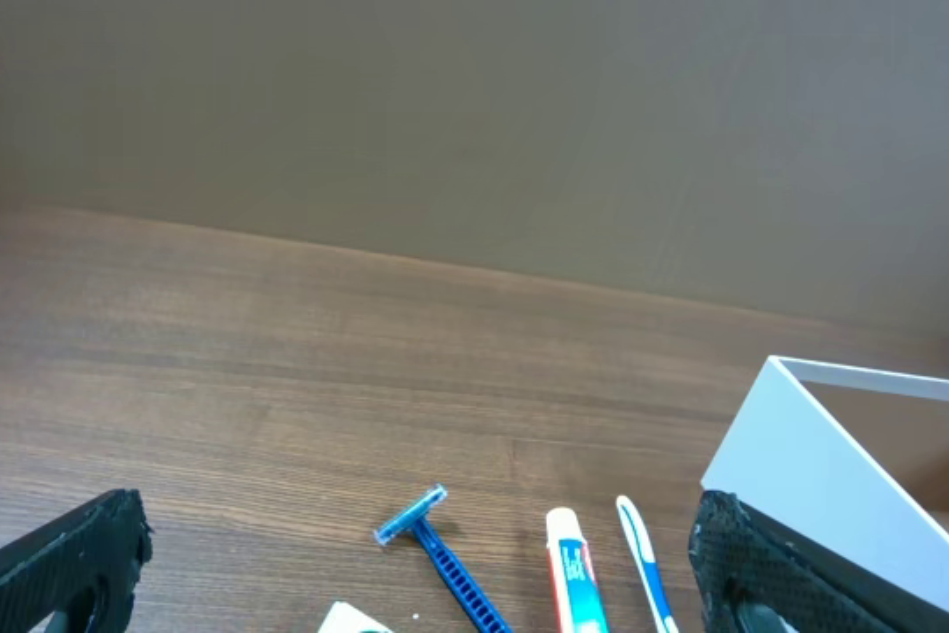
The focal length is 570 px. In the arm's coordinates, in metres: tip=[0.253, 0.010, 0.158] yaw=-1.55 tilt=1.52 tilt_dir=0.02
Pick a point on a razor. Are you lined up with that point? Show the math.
Razor: at (438, 554)
Spot straight below the gripper: below the image
Gap right in the image ≈ 0.035 m
Gap up in the image ≈ 0.127 m
Image right, in the arm's axes = (cos(yaw), sin(yaw)) = (cos(-1.55), sin(-1.55)) = (0.021, -1.000)
Image up, in the arm's axes = (-sin(yaw), cos(yaw)) = (1.000, 0.021)
Move = gap right × image right + gap up × image up = 0.035 × (0.021, -1.000) + 0.127 × (1.000, 0.021) = (0.128, -0.032) m
Goal = tip + move = (0.253, 0.010) + (0.128, -0.032) = (0.381, -0.022) m
Length of the move = √(0.128² + (-0.032)²) = 0.132 m
Lined up (within 0.02 m)? 0.132 ≥ 0.02, so no
